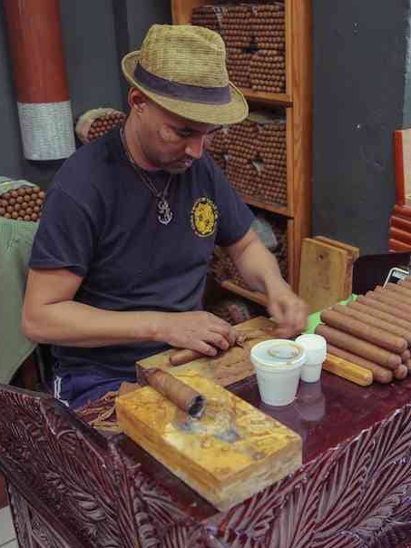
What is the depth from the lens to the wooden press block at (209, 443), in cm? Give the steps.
Opposite edges: (135, 385), (266, 488)
Actual span across the view ≈ 27.2 cm
Apparent span = √((266 − 135)² + (488 − 385)²) = 167 px
Focal length ≈ 690 px
Depth = focal length × actual span ÷ apparent span = 690 × 27.2 ÷ 167 = 112.4 cm
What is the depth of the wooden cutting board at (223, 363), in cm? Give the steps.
Opposite edges: (137, 368), (268, 319)
Actual span across the view ≈ 31.1 cm
Apparent span = √((268 − 137)² + (368 − 319)²) = 140 px
Depth = focal length × actual span ÷ apparent span = 690 × 31.1 ÷ 140 = 153.3 cm
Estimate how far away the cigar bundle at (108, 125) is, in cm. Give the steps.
Opposite edges: (88, 133), (124, 115)
Actual span across the view ≈ 21.3 cm
Apparent span = √((124 − 88)² + (133 − 115)²) = 40 px
Depth = focal length × actual span ÷ apparent span = 690 × 21.3 ÷ 40 = 367.4 cm
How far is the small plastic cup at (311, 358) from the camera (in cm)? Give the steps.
Opposite edges: (308, 333), (316, 382)
Actual span across the view ≈ 10.0 cm
Apparent span = √((316 − 308)² + (382 − 333)²) = 50 px
Depth = focal length × actual span ÷ apparent span = 690 × 10.0 ÷ 50 = 138.0 cm
